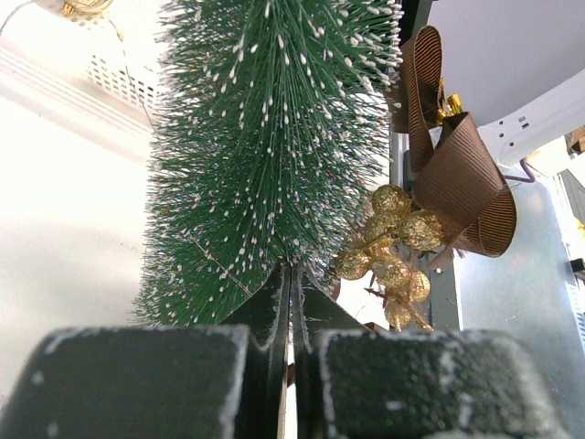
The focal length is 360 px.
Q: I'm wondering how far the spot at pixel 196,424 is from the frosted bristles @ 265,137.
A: roughly 12.0cm
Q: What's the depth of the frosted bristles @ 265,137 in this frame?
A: roughly 13.9cm
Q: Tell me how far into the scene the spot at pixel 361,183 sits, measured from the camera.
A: roughly 15.4cm
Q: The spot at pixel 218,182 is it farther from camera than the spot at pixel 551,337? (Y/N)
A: N
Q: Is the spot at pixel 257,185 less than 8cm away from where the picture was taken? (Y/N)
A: N
